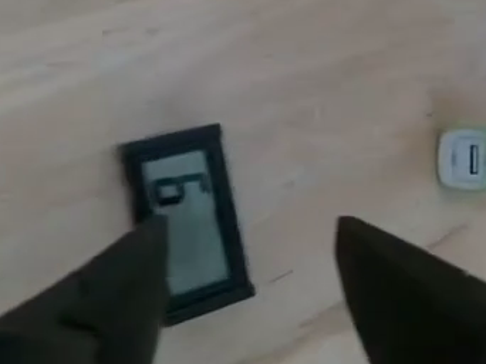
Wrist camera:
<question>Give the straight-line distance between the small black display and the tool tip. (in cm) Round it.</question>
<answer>4</answer>
